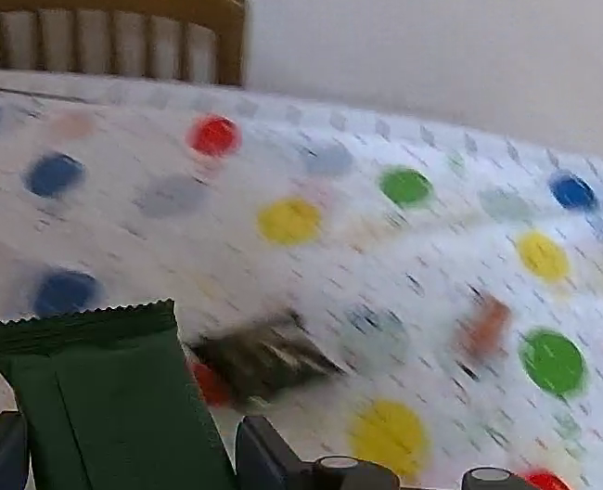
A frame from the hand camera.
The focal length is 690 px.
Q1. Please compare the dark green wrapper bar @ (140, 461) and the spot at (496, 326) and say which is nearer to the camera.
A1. The dark green wrapper bar @ (140, 461) is in front.

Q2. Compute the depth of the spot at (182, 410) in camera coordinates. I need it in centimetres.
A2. It's 13.6 centimetres away.

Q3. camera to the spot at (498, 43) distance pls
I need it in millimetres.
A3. The camera is 1177 millimetres from the spot at (498, 43).

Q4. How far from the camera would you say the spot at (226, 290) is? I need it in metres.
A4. The depth is 0.407 metres.

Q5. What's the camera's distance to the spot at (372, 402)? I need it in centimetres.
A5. Around 35.4 centimetres.

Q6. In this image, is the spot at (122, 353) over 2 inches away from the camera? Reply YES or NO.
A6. YES

